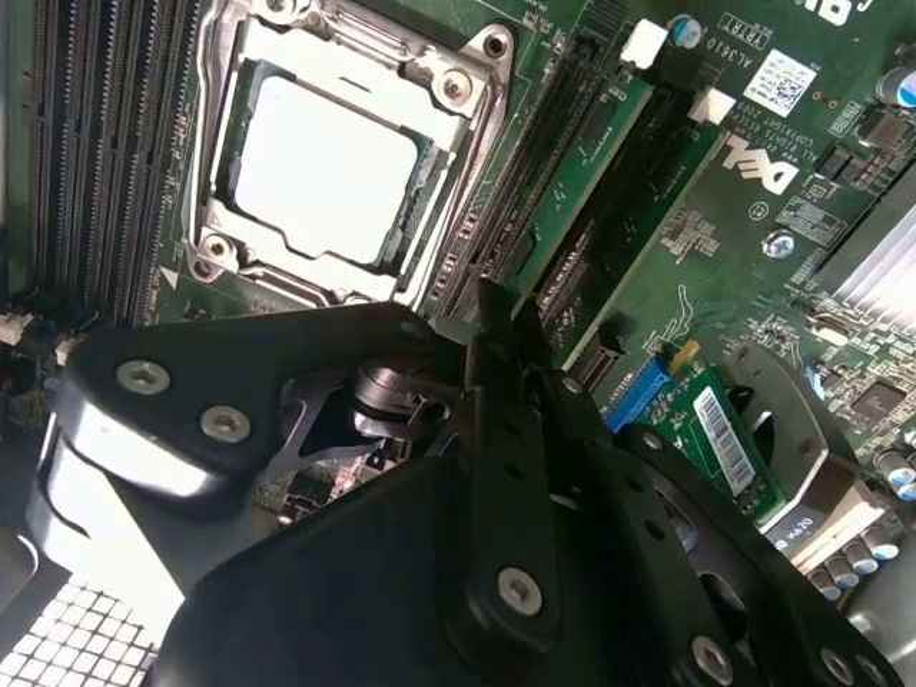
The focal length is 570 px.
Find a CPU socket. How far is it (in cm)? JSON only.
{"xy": [351, 129], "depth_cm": 14.6}
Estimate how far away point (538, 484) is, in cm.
8.5
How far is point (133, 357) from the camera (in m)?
0.076
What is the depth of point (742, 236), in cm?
15.7
